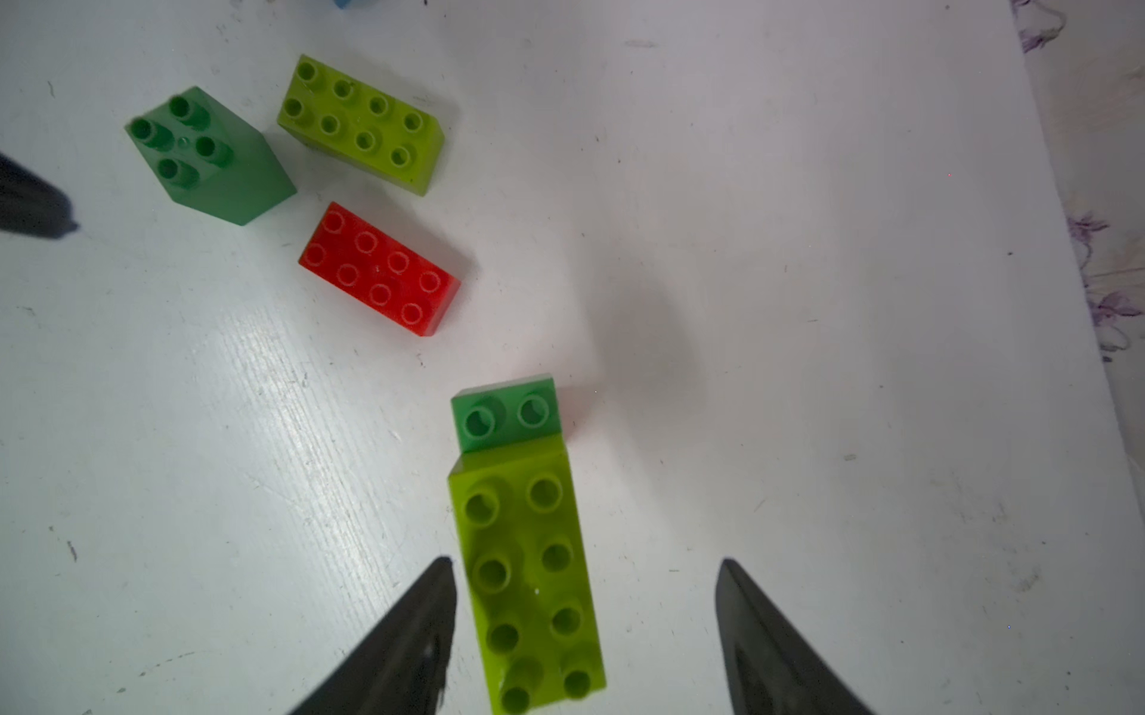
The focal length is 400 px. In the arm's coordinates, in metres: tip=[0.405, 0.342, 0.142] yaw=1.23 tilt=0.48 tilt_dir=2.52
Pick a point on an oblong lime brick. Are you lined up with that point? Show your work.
Oblong lime brick: pixel (526, 574)
Spot straight below the gripper: (574, 561)
Offset right in the picture: about -0.013 m
Offset up in the picture: about -0.003 m
Picture right, in the arm's axes = (cos(yaw), sin(yaw)) = (cos(1.23), sin(1.23)) = (0.334, 0.942)
Picture up, in the arm's axes = (-sin(yaw), cos(yaw)) = (-0.942, 0.334)
Move = offset right * picture right + offset up * picture up = -0.013 * (0.334, 0.942) + (-0.003) * (-0.942, 0.334) = (-0.002, -0.013) m
Goal = tip + move = (0.405, 0.342) + (-0.002, -0.013) = (0.403, 0.329) m
Distance to move = sqrt((-0.002)^2 + (-0.013)^2) = 0.013 m
Lined up (within 0.02 m)? 0.013 < 0.02, so yes
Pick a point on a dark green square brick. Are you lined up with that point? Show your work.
Dark green square brick: pixel (206, 155)
Spot straight below the gripper: (574, 561)
Offset right in the picture: about -0.141 m
Offset up in the picture: about 0.124 m
Picture right, in the arm's axes = (cos(yaw), sin(yaw)) = (cos(1.23), sin(1.23)) = (0.334, 0.942)
Picture up, in the arm's axes = (-sin(yaw), cos(yaw)) = (-0.942, 0.334)
Move = offset right * picture right + offset up * picture up = -0.141 * (0.334, 0.942) + 0.124 * (-0.942, 0.334) = (-0.164, -0.091) m
Goal = tip + move = (0.405, 0.342) + (-0.164, -0.091) = (0.241, 0.251) m
Distance to move = sqrt((-0.164)^2 + (-0.091)^2) = 0.188 m
Lined up (within 0.02 m)? 0.188 >= 0.02, so no
